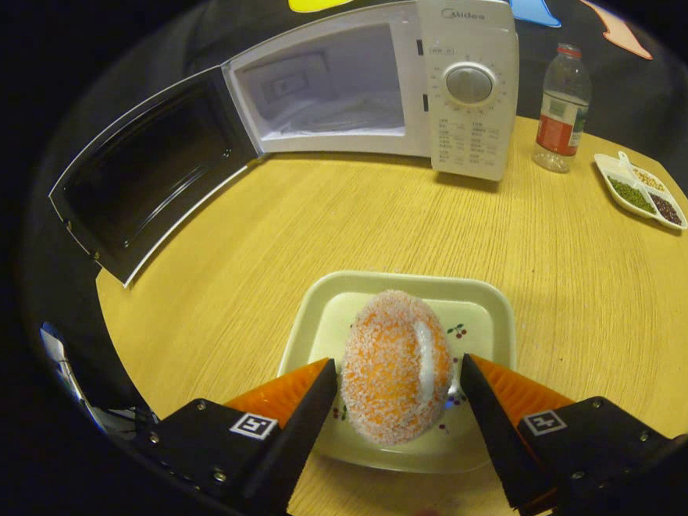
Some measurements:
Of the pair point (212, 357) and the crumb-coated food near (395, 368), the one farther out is point (212, 357).
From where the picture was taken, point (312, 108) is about 39.6 cm away.
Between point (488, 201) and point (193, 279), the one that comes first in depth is point (488, 201).
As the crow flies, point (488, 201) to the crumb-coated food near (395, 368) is 20.8 cm.
